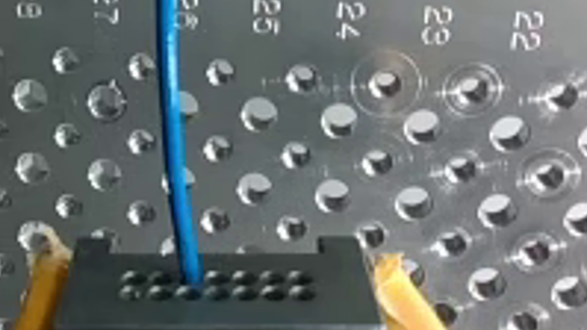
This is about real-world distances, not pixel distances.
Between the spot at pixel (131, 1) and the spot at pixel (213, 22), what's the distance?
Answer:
I'd say 2 centimetres.
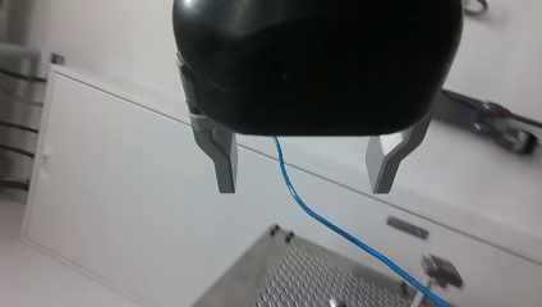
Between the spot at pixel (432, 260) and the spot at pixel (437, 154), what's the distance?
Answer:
I'd say 88 centimetres.
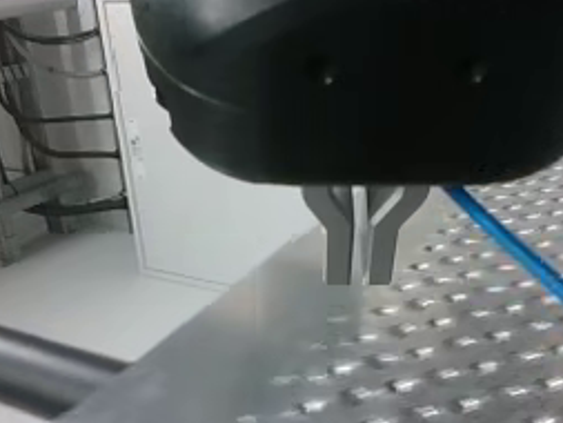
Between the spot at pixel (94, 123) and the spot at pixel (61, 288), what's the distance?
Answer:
I'd say 50 centimetres.
